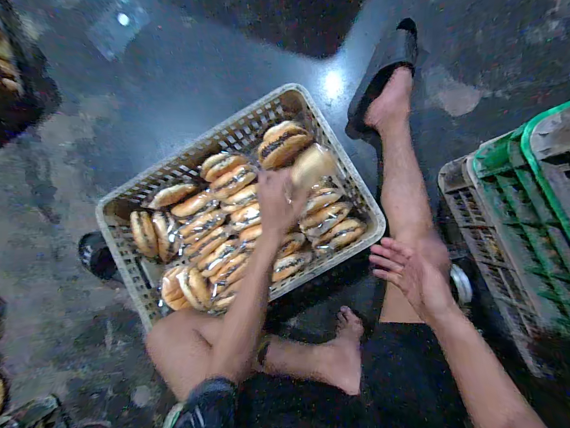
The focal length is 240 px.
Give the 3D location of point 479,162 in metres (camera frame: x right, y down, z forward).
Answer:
(0.407, -0.107, 0.509)

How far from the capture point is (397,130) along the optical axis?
589 mm

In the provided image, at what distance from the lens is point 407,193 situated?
52.9cm

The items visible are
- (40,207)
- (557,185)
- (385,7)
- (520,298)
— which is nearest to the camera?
(557,185)

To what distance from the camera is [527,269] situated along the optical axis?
1.583 feet

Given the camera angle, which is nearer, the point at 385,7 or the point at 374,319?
the point at 374,319

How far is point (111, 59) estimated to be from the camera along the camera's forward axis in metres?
0.635

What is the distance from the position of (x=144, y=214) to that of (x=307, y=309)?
1.710ft

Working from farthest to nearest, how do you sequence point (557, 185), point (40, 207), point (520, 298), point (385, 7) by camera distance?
1. point (385, 7)
2. point (520, 298)
3. point (40, 207)
4. point (557, 185)

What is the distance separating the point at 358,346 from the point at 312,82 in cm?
74.4

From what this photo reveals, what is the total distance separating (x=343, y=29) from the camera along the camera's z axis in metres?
0.714

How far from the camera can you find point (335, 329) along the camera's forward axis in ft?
1.701

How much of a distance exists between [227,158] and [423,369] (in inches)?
24.63

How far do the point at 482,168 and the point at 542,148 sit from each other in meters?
0.137

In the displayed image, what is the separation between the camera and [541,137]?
37.1cm

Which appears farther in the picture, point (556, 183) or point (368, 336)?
point (368, 336)

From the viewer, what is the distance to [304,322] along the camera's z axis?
1.733ft

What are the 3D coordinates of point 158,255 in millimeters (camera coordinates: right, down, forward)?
(-365, 119, 703)

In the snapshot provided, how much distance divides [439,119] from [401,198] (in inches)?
12.97

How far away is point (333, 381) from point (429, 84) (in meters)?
0.783

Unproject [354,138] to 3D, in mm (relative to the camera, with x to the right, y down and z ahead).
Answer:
(201, -219, 707)

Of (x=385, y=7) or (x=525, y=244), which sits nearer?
(x=525, y=244)

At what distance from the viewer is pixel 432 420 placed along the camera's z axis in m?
0.389
